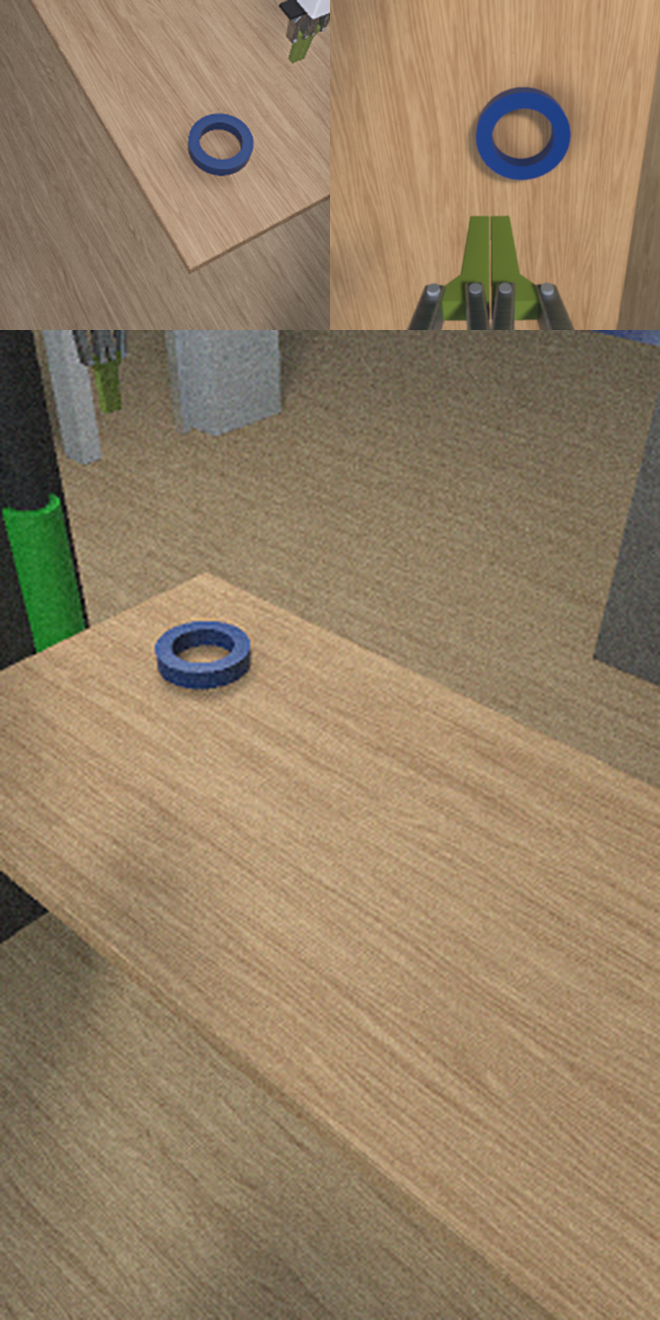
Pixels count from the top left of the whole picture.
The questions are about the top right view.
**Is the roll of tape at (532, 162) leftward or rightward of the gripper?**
Right

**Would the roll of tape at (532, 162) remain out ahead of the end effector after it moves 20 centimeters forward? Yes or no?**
Yes

